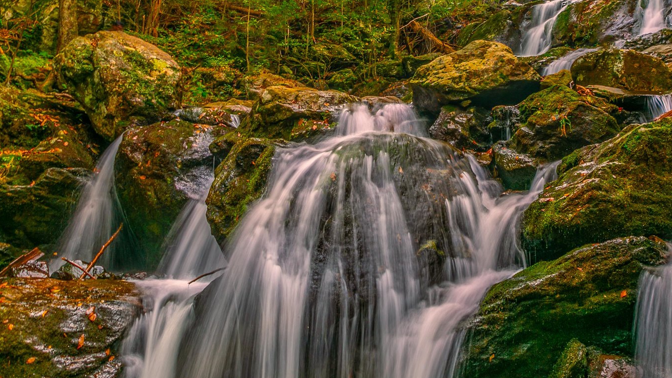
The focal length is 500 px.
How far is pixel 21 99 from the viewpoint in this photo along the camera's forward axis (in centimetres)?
906

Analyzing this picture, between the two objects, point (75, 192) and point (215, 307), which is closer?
point (215, 307)

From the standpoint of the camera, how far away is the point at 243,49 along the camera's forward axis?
14943 millimetres

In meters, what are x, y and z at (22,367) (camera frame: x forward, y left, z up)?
(4.70, 2.65, -1.53)

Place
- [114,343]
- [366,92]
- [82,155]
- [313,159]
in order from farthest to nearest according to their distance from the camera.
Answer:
[366,92]
[82,155]
[313,159]
[114,343]

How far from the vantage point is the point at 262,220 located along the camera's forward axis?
6.24 m

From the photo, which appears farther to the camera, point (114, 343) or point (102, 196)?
point (102, 196)

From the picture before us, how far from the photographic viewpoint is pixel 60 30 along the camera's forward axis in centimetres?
1141

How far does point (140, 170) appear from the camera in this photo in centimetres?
763

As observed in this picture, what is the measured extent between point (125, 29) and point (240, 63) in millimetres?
3602

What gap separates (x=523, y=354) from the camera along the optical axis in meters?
4.14

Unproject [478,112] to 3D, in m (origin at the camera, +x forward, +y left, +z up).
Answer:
(8.66, -2.56, 1.36)

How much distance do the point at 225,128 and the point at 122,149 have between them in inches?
63.1

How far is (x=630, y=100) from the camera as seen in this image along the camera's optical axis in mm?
7322

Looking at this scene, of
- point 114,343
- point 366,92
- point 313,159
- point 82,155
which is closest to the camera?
point 114,343

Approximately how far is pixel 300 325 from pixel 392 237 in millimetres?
1474

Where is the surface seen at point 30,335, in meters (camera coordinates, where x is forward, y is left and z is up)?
(4.86, 2.68, -1.30)

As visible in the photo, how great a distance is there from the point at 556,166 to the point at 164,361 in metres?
5.35

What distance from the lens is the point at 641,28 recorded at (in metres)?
11.3

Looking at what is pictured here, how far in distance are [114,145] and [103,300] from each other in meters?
4.07

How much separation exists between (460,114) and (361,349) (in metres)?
5.05

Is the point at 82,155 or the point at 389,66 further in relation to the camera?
the point at 389,66

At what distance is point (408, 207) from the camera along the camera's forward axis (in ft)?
20.4
